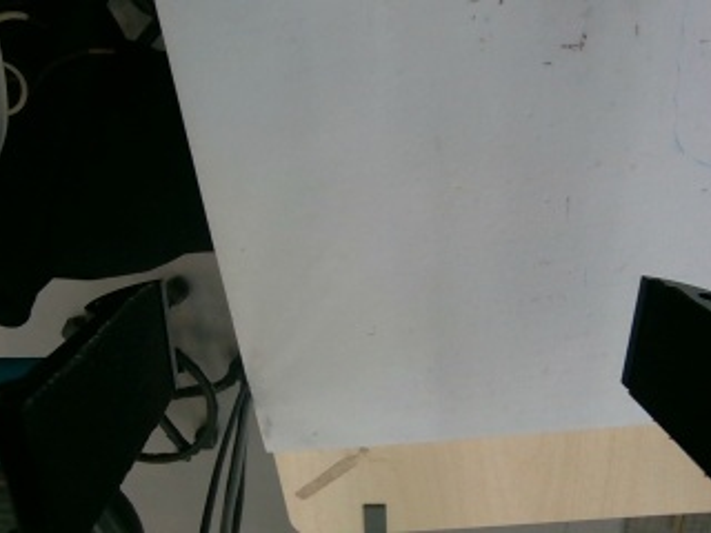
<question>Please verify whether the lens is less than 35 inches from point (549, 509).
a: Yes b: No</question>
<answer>a</answer>
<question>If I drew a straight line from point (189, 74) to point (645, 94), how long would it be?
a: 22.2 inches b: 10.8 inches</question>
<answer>b</answer>
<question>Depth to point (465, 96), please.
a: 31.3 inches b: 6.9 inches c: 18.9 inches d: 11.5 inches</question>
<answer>d</answer>
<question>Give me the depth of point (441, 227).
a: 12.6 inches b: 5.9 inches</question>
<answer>a</answer>
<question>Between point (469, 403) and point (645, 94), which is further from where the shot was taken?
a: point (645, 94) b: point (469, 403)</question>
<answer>b</answer>
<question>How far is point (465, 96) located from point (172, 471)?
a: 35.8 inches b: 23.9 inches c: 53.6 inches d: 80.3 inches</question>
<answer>c</answer>
